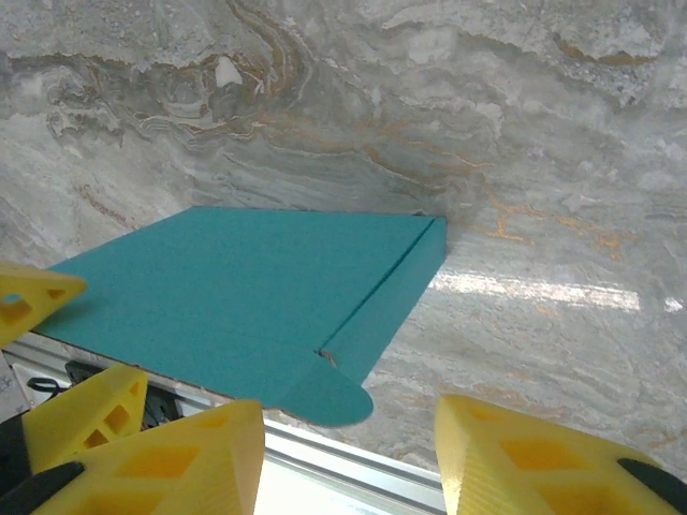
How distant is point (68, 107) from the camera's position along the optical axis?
35.5 centimetres

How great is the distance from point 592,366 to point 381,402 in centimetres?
14.5

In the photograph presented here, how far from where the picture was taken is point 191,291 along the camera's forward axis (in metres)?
0.185

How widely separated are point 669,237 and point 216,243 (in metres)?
0.226

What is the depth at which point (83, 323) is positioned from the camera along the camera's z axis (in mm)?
169

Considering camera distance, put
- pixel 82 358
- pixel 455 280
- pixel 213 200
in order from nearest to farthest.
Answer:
pixel 455 280, pixel 213 200, pixel 82 358

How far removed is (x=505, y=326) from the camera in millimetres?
241

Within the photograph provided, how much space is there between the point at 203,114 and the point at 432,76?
0.162 m

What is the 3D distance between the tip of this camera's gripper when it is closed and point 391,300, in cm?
8.8

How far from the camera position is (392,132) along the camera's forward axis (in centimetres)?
23.0

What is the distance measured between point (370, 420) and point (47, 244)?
403 mm

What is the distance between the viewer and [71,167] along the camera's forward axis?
38.7cm

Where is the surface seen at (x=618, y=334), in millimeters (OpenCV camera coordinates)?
(140, 39, 213)

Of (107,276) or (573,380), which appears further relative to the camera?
(573,380)

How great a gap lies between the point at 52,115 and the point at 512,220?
396 millimetres

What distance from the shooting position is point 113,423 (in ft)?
0.628

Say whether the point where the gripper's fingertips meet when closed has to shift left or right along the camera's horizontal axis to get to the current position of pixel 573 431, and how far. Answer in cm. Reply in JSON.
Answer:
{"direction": "right", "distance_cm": 3.8}

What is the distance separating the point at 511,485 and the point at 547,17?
19.2 centimetres

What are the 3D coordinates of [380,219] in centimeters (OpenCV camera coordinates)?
(2.0, -2.2, 24.0)

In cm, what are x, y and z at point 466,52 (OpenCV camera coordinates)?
(5.8, -9.8, 19.8)

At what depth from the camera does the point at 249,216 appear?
10.99 inches

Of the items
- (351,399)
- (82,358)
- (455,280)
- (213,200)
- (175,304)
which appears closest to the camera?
(351,399)

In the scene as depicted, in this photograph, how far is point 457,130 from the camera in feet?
0.699

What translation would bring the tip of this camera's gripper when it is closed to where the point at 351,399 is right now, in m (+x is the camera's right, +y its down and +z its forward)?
(0.001, 0.009, 0.037)

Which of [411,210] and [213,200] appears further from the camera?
[213,200]

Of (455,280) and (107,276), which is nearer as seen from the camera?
(107,276)

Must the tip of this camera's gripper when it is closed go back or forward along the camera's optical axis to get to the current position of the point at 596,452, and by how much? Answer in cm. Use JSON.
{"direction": "back", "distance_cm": 2.8}
